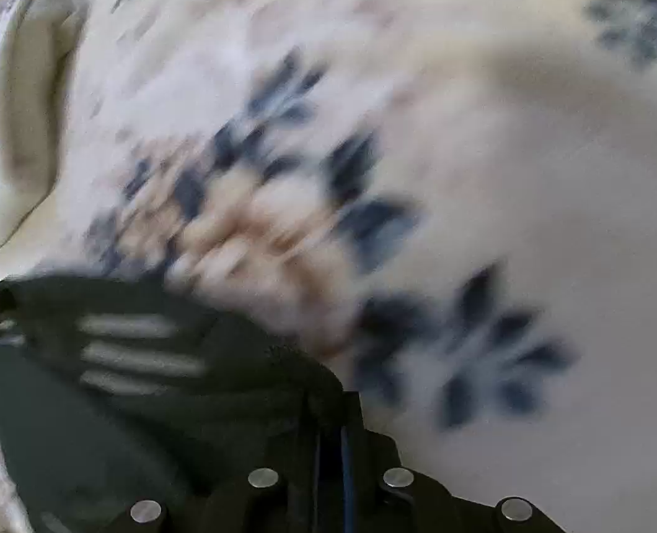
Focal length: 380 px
**Find the blanket and give the pixel. Don't guess: give "not visible" if it isn't shown.**
550,160

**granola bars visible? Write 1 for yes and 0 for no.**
0

**What's the camera's distance to pixel 72,257? A rough figure will do. Don't use digits.**
Nine inches.

